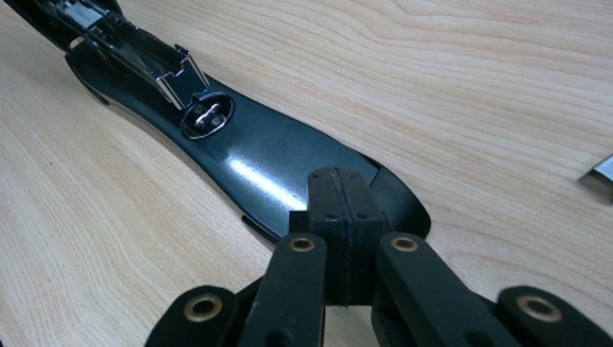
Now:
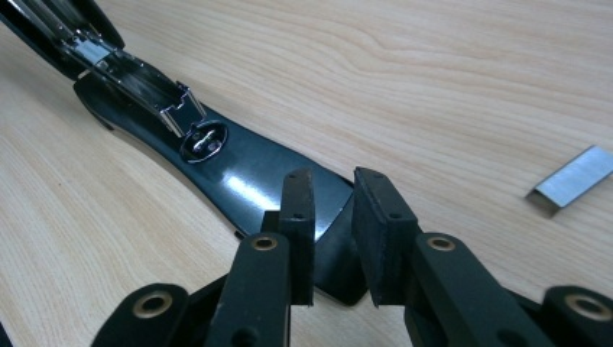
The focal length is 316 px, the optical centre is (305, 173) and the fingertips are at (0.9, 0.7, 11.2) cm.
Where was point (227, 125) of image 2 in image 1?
[233, 97]
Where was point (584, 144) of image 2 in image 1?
out of view
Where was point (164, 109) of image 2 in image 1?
[161, 75]
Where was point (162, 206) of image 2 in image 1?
[161, 187]
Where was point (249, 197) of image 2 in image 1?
[258, 177]
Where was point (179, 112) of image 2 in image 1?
[179, 80]
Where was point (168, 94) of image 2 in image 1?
[167, 63]
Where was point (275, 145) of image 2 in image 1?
[287, 119]
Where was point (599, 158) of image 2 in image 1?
out of view
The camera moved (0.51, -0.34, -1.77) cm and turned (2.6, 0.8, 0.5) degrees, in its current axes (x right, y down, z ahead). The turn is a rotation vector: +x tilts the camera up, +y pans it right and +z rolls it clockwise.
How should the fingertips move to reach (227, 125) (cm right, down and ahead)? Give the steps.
In image 1: (233, 97)
Lens distortion: small
Corrected for the turn = (233, 97) rotated by (-2.6, -0.8, -0.5) degrees = (228, 112)
Parallax in y = 112 - 125 = -13 px
Pixels from centre = 112 - 173 = -61 px
Depth = (focal length * move down - pixels from centre * move ahead) / parallax = (316 * (-0.34) - (-61) * (-1.77)) / (-13) = (-107.44 - 107.97) / (-13) = -215.41 / (-13) = 16.6 cm
Right of the camera = (x - centre x) * depth / focal length = (227 - 305) * 16.6 / 316 = -4.1 cm
Down from the camera = (y - centre y) * depth / focal length = (125 - 173) * 16.6 / 316 = -2.5 cm
Offset = (right, down, depth) - fingertips = (-4.1, -2.5, 16.6) - (0.9, 0.7, 11.2) = (-5.0, -3.2, 5.4) cm
Between the fingers? no
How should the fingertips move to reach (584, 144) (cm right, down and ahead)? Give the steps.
In image 1: out of view, so can't triangulate
Depth by eye ≈ 14.4 cm
Right of the camera ≈ 12.9 cm
Down from the camera ≈ -1.3 cm
Offset = (right, down, depth) - fingertips = (12.9, -1.3, 14.4) - (0.9, 0.7, 11.2) = (12.0, -2.0, 3.2) cm
Between the fingers? no
